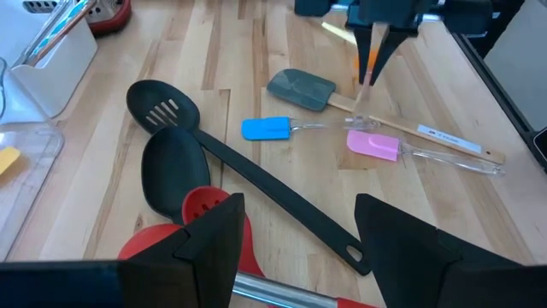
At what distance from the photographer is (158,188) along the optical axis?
0.287 meters

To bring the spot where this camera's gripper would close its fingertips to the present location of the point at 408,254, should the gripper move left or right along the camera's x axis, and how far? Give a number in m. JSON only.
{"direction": "right", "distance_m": 0.025}

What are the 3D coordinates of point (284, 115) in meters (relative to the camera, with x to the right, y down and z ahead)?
(0.011, -0.053, 0.363)

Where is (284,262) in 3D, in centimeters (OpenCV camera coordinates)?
(0.8, 10.0, 25.9)

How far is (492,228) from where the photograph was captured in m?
0.270

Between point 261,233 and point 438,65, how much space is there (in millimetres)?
360

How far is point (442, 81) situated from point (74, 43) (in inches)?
21.05

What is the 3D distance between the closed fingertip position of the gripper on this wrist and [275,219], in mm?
180

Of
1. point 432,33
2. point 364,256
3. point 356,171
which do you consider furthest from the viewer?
point 432,33

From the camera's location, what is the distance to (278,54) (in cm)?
43.6

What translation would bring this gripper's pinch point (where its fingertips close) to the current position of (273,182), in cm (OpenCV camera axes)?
(-1.2, 0.8, 17.7)

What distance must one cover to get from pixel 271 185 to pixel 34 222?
0.254 meters

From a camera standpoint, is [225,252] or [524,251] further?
[524,251]

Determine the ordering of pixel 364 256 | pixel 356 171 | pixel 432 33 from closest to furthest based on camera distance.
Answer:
pixel 364 256 → pixel 356 171 → pixel 432 33

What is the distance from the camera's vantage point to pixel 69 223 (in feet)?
0.943

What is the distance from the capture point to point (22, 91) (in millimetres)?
331

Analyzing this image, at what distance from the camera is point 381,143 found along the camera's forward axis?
0.325 metres

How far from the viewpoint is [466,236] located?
0.267 metres

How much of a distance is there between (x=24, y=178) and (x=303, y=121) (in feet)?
1.113

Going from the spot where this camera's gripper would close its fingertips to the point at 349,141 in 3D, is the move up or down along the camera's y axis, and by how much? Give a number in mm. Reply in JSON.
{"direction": "up", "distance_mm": 37}

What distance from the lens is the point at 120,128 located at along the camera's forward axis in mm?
359

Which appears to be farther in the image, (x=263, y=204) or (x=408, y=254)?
(x=263, y=204)

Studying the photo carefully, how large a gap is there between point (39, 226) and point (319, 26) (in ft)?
1.570

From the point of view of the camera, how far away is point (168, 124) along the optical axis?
0.349 m

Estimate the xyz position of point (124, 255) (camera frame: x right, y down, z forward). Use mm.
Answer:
(-144, 94, 260)

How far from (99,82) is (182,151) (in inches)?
8.71
